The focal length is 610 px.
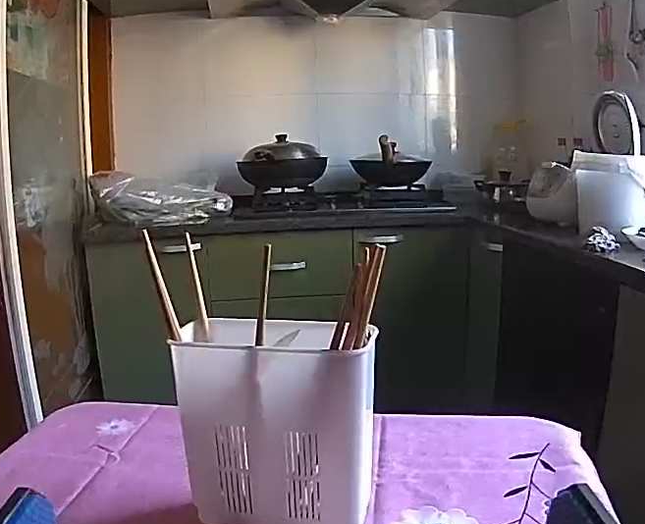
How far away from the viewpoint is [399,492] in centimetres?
49.1

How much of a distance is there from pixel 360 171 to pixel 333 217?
334 millimetres

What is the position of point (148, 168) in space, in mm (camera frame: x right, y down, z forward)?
(-690, -385, 2343)

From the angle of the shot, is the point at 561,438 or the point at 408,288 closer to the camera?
the point at 561,438

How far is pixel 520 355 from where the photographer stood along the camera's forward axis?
1635 millimetres

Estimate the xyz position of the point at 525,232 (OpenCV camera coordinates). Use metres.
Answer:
(0.553, -0.089, 1.588)

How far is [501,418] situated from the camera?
24.67 inches

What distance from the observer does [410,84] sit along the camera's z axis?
2.455m

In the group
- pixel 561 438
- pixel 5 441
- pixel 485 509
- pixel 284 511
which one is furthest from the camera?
pixel 5 441

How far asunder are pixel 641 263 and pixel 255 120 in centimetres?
165.8

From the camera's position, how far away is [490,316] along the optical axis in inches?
72.61

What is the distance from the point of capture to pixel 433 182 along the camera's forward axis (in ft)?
8.203

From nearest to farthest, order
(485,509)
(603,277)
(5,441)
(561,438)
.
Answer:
(485,509) < (561,438) < (603,277) < (5,441)

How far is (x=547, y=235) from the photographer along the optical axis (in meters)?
1.504

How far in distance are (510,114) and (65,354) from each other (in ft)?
6.670

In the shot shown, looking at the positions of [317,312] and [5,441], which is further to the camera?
[317,312]

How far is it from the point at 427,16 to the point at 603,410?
5.878 feet

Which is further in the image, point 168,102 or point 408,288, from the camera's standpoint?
point 168,102

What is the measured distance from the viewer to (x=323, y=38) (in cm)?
237.8

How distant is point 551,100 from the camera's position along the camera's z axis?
224.4cm

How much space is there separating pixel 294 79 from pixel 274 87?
0.086 metres

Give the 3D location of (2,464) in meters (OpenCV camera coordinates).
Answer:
(-0.326, 0.200, 0.529)

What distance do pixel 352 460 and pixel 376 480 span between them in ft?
0.413
